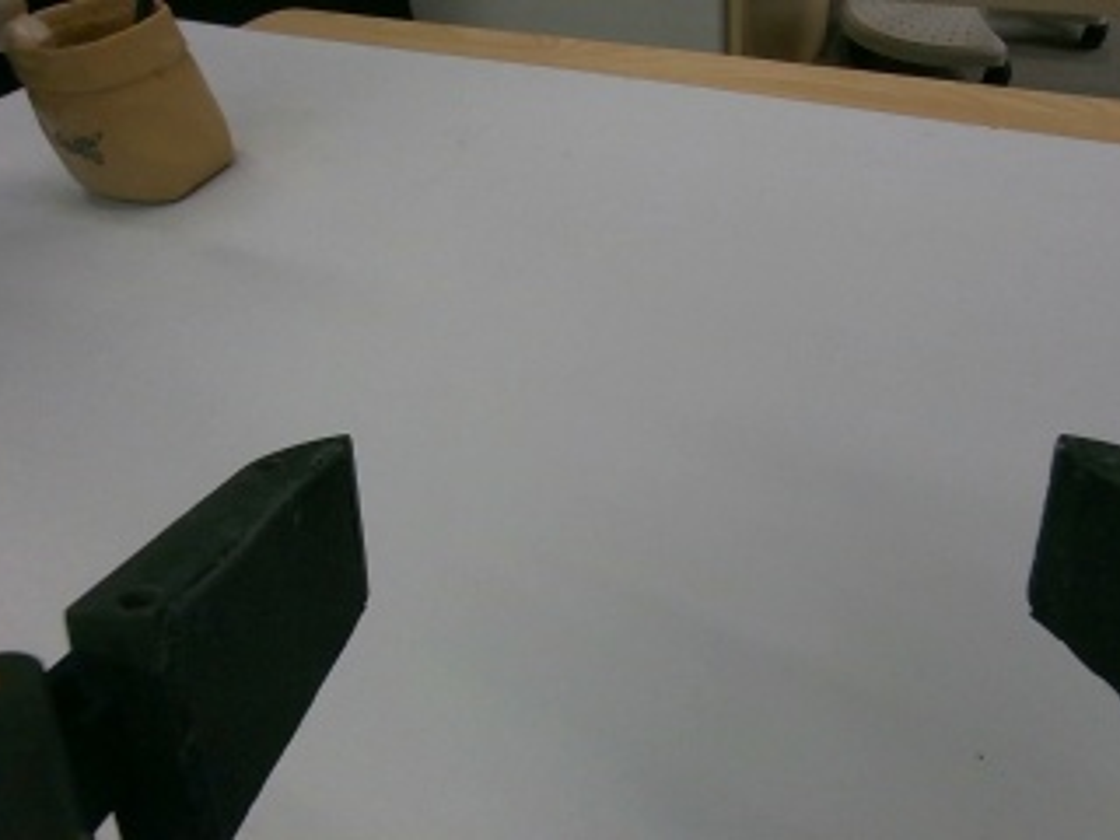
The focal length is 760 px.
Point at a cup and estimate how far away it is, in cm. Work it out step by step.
Location: (127, 113)
Edge pixels: (47, 137), (193, 62)
Apparent size = sqrt((193 - 47)**2 + (137 - 62)**2) = 164 px
Physical size ~ 7.7 cm
Depth = focal length * physical size / apparent size = 760 * 7.7 / 164 = 35.7 cm
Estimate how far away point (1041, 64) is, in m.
1.760
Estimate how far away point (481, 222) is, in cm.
34.2
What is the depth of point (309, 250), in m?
0.339
